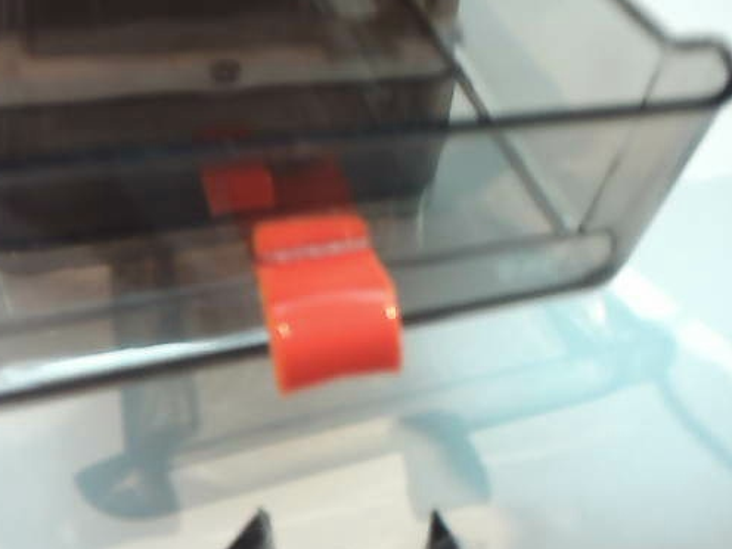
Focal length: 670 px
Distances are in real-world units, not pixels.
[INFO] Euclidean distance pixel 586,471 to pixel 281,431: 75 millimetres
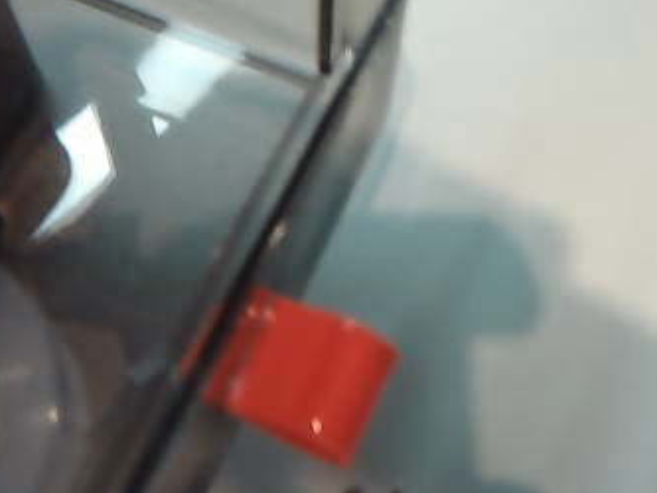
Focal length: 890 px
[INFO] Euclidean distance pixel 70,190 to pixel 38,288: 24 millimetres
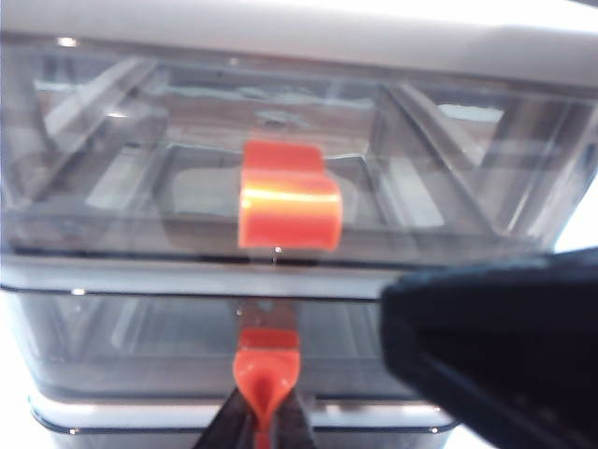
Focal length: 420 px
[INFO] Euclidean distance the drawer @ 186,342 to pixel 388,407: 64 millimetres
